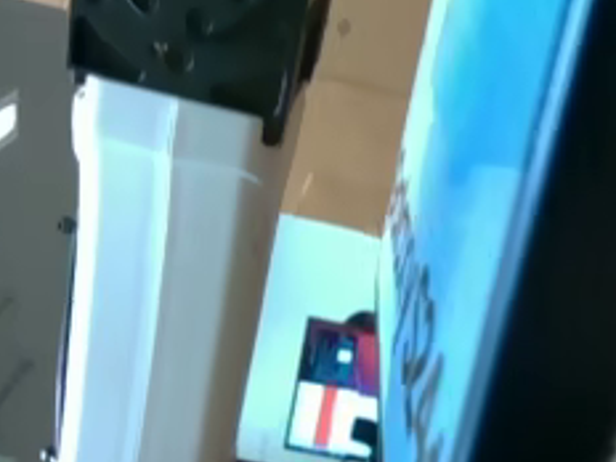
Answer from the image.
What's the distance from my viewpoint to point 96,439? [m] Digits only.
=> 0.290
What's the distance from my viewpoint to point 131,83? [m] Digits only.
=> 0.241
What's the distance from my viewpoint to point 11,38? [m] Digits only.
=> 3.797
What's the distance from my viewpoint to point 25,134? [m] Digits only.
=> 3.920
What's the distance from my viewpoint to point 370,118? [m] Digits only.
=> 0.845
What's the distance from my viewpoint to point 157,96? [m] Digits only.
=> 0.240
